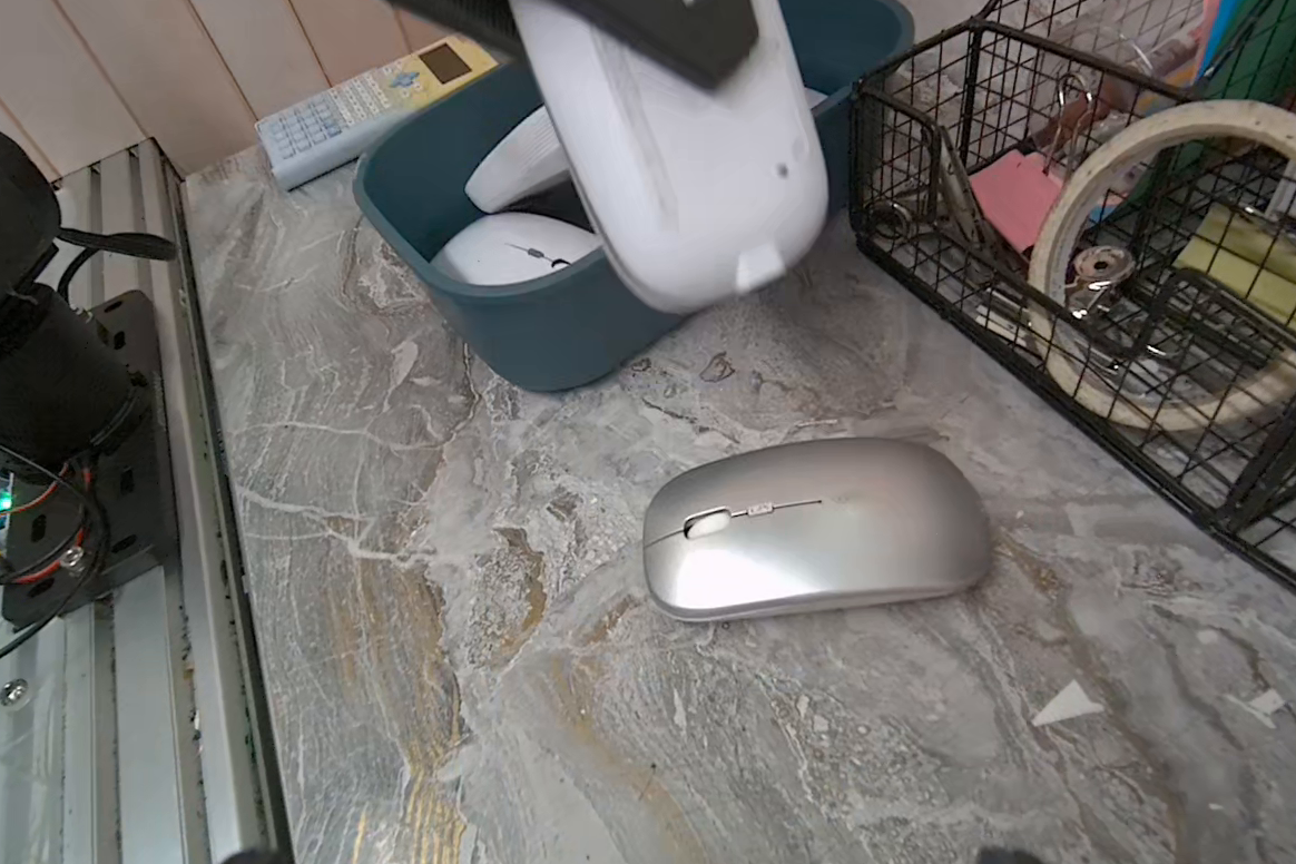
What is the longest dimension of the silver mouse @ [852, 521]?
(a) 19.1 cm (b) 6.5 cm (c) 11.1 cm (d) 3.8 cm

c

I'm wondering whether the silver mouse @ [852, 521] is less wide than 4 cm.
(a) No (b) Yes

a

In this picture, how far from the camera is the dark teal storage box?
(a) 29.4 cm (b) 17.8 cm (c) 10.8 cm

a

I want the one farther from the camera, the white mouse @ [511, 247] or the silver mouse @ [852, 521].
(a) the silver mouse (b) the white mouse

b

